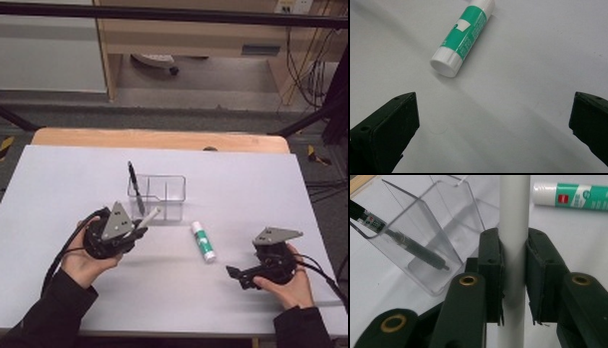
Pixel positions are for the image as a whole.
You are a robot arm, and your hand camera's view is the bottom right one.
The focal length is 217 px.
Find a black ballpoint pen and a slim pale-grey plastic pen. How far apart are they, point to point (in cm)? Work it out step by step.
Black ballpoint pen: at (352, 206), depth ≈ 16.1 cm
Slim pale-grey plastic pen: at (515, 189), depth ≈ 8.2 cm
Offset across the image ≈ 11.3 cm
Depth offset = 16.1 − 8.2 = 7.9 cm
Total distance = √(offset across the image² + depth offset²) = √(11.3² + 7.9²) = 13.8 cm
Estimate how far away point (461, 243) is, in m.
0.210
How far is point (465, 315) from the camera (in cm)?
5.5
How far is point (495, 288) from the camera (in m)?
0.076
